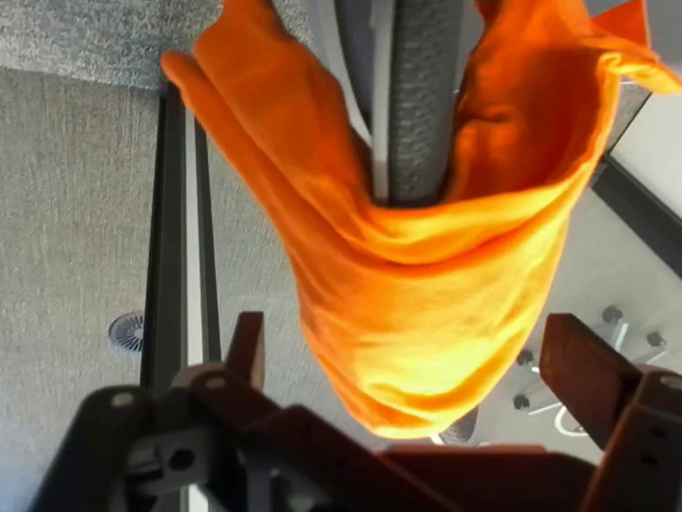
Estimate how far from the lens the point at (406, 361) is.
a. 17 centimeters b. 11 centimeters
a

Find the distance between the point at (349, 193) and the camera.
a. 14 centimeters b. 10 centimeters
a

Tell me the distance from the camera to the point at (1, 38).
a. 52 centimeters b. 114 centimeters
b

Is the point at (233, 310) further back in the scene than the point at (91, 45)?
a. Yes b. No
a

How far is the point at (67, 96) from me, looking through this camera?
a. 126 centimeters b. 274 centimeters c. 58 centimeters d. 599 centimeters
a

Work out how far the point at (279, 480) is from the camera's viewpoint.
a. 9 centimeters b. 14 centimeters
a

